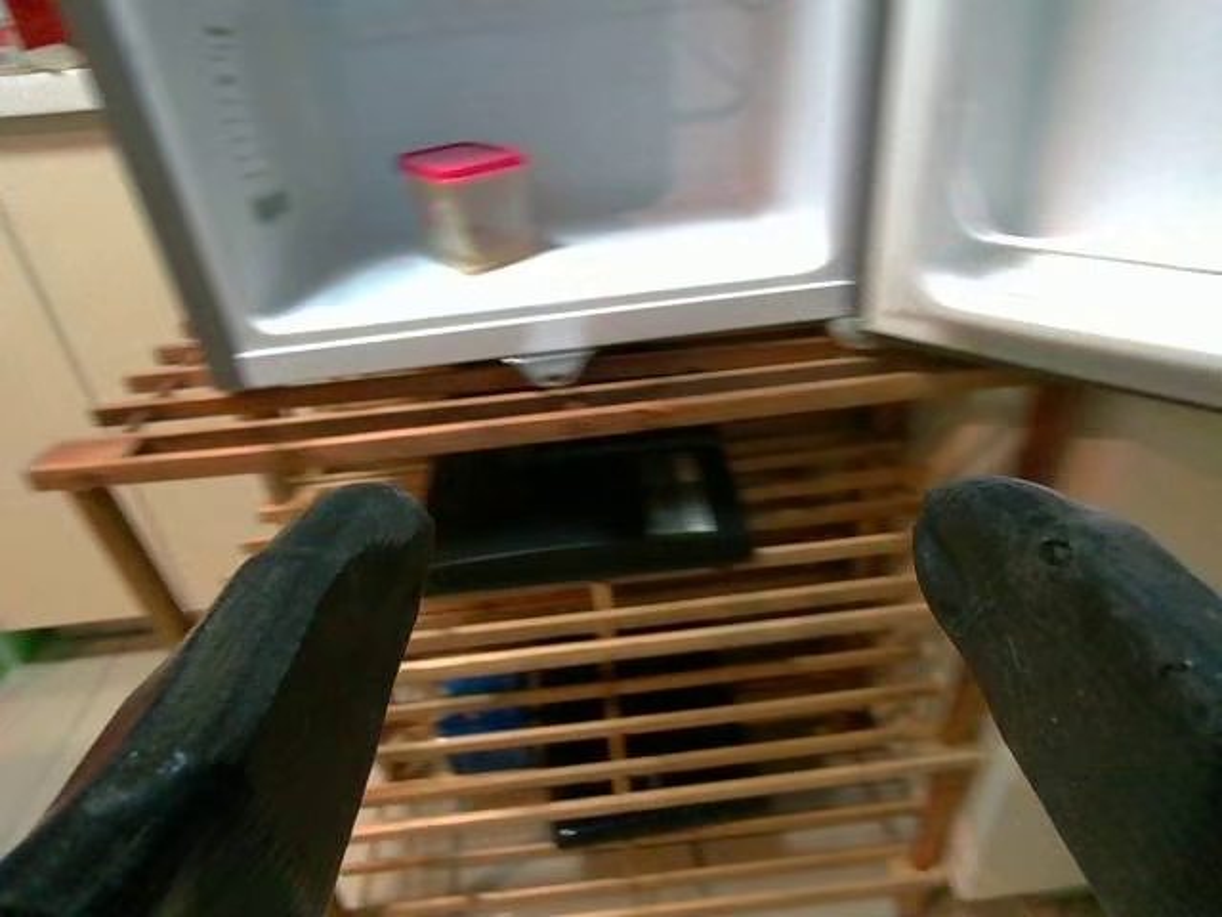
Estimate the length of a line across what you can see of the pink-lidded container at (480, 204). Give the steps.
Actual span ≈ 7.7 cm
Edges: (420, 216), (529, 196)
Span in the image = sqrt((529 - 420)^2 + (216 - 196)^2) = 111 px
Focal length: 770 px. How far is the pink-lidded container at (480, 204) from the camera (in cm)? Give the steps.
Distance from the camera = focal length * actual span / span in the image = 770 * 7.7 / 111 = 53.4 cm
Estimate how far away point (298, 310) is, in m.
0.469
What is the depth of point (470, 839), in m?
0.859
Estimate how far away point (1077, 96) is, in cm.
31.1
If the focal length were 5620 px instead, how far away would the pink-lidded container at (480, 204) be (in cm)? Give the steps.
Distance from the camera = focal length * actual span / span in the image = 5620 * 7.7 / 111 = 389.9 cm
